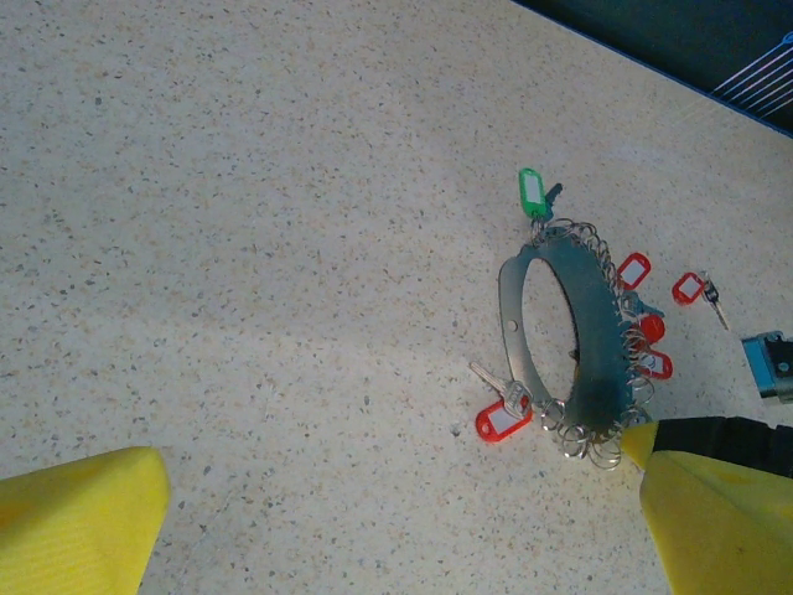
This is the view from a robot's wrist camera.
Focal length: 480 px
Will the fingertips stop short of the green tag at <533, 195> if the gripper is pushed forward 0.2 m? (yes/no)
=> yes
Is the green tag at <533, 195> positioned left of the gripper? (yes/no)
=> no
Is the reddish tag at <635, 269> within the 0.7 m mark from the gripper's fingertips when measured in a straight line? (yes/no)
=> yes
